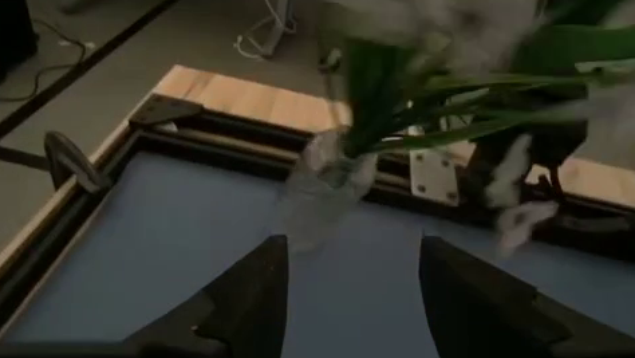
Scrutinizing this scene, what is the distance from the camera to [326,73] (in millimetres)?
2487

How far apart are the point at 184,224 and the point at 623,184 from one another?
549 millimetres

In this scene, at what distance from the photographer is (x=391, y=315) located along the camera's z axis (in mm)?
349

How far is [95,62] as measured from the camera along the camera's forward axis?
2.179 meters

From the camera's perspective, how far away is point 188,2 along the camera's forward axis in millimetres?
2943

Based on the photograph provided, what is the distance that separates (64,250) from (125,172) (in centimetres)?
10.0

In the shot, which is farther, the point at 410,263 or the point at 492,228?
the point at 492,228

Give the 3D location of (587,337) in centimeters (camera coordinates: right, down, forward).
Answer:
(3.7, 2.2, 5.8)

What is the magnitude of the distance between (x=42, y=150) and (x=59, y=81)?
523 mm

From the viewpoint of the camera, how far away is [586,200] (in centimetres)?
48.7

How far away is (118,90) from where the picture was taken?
80.04 inches

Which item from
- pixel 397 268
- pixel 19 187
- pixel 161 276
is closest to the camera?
pixel 161 276

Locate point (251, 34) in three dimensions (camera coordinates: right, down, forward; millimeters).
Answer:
(-416, -907, 2728)

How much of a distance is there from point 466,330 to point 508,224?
39.8 centimetres

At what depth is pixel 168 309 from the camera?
0.321 meters

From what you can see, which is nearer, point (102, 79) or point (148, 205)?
point (148, 205)

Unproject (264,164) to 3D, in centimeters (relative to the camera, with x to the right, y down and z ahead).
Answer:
(-5.4, -1.5, 44.6)

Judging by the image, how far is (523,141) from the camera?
14.92 inches

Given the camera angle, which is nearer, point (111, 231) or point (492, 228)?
point (111, 231)

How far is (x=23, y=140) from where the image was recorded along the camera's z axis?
1672 mm

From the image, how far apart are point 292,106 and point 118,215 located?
264mm

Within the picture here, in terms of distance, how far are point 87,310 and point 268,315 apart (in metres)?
0.285

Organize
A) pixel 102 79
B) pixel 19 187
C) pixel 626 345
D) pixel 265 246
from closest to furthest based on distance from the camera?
1. pixel 626 345
2. pixel 265 246
3. pixel 19 187
4. pixel 102 79
